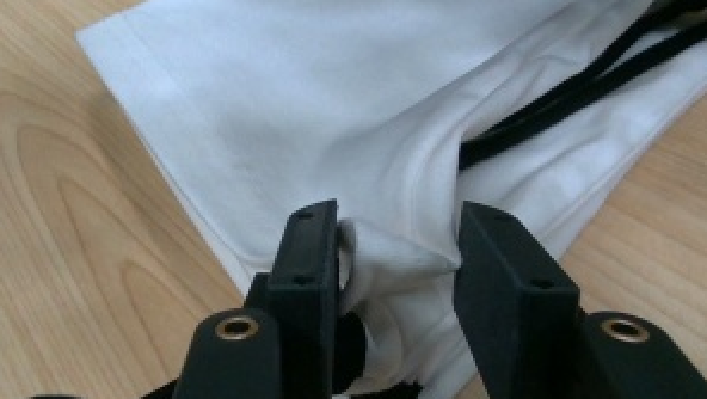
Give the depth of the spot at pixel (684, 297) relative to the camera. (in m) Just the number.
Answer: 0.136
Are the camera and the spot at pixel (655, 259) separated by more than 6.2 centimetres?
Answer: yes
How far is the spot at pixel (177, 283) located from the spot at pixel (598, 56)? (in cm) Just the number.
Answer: 15.1
